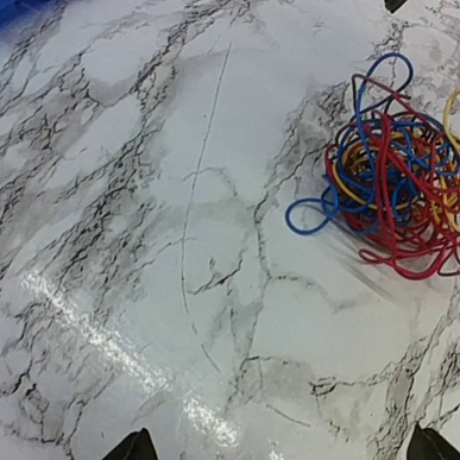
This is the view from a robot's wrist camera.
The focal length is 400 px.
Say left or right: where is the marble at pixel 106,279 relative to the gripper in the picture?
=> left
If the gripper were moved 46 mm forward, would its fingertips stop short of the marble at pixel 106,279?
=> Yes.
